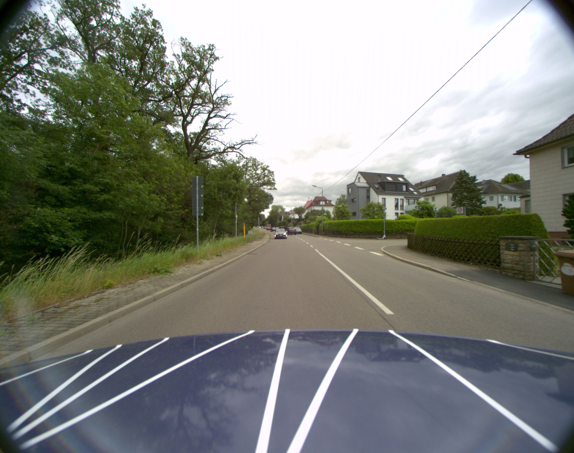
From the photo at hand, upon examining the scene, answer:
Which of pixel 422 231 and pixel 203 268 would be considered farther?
pixel 422 231

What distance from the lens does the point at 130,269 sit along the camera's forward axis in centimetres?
622

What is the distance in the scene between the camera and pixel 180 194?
15460 mm

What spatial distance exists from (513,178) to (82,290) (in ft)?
325

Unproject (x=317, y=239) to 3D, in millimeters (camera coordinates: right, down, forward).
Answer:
(3738, 1322, 25230)

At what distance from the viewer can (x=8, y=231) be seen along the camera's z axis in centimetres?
681

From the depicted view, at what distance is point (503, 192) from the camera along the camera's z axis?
154ft

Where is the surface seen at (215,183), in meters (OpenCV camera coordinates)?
(-7.31, -4.54, 20.39)

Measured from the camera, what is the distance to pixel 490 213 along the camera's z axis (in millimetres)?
39072

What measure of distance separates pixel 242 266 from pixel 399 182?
138 feet

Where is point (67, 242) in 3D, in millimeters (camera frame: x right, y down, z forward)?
(-9682, 591, 8830)

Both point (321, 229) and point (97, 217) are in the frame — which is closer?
point (97, 217)

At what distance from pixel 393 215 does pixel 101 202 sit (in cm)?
4283

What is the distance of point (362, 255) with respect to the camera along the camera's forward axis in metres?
11.1

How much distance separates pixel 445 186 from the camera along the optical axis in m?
44.0

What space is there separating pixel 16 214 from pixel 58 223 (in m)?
1.04

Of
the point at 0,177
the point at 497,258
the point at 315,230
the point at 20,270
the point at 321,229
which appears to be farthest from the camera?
the point at 315,230

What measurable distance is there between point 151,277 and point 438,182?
57028mm

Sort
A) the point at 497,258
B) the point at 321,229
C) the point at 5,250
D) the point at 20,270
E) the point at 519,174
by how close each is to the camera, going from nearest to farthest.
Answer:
the point at 497,258
the point at 5,250
the point at 20,270
the point at 321,229
the point at 519,174

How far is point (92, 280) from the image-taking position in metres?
4.74

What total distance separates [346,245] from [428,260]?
307 inches

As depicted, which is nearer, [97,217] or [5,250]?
[5,250]

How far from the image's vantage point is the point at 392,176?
4602 cm
